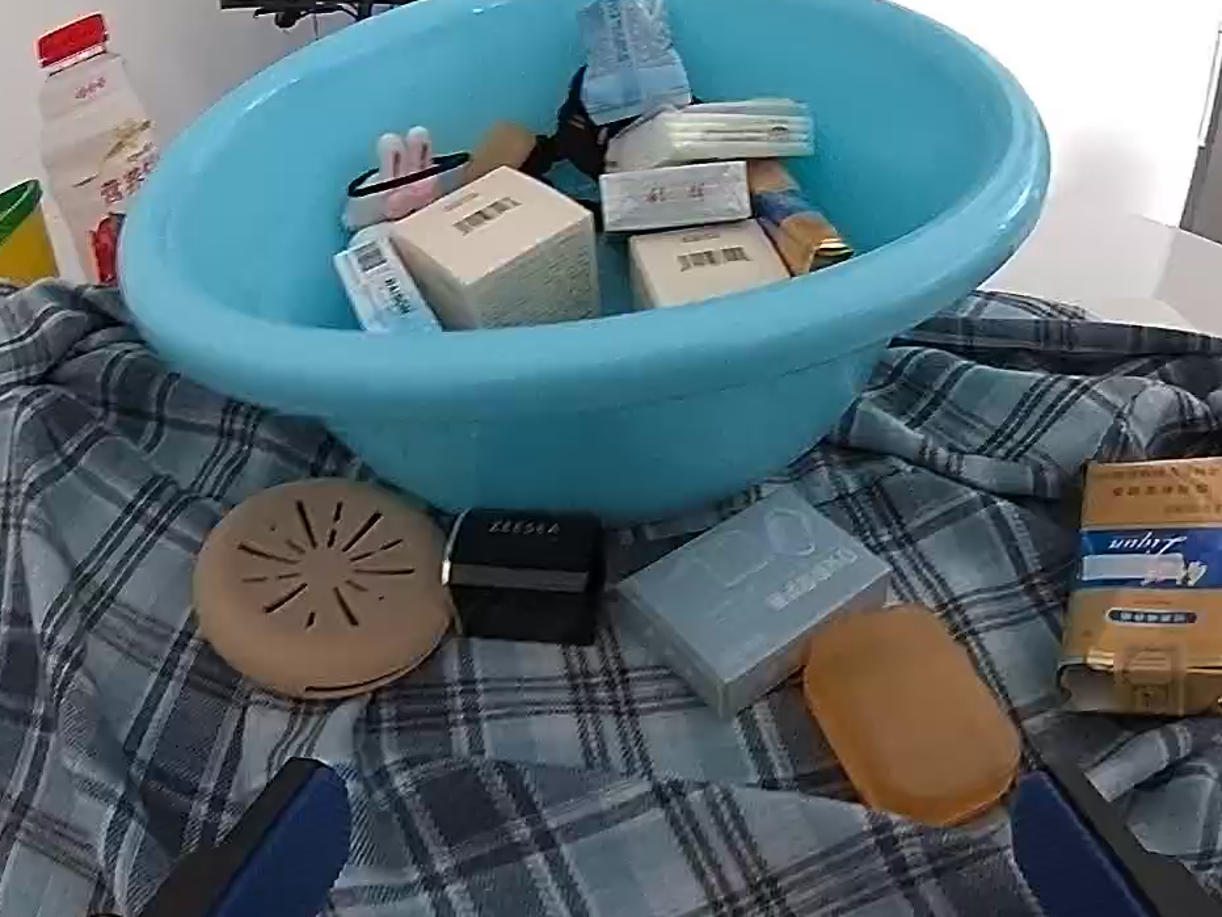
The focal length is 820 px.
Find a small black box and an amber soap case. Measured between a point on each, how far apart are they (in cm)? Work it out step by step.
Small black box: pixel (527, 573), depth ≈ 21.8 cm
Amber soap case: pixel (910, 718), depth ≈ 18.3 cm
Offset in the image plane ≈ 10.1 cm
Depth offset = 21.8 − 18.3 = 3.5 cm
Distance = √(offset in the image plane² + depth offset²) = √(10.1² + 3.5²) = 10.7 cm
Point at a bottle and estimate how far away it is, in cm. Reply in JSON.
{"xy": [88, 154], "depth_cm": 29.1}
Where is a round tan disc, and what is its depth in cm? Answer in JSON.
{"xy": [324, 587], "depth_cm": 21.3}
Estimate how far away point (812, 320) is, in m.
0.152
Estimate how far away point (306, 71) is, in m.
0.265
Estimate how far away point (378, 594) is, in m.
0.215
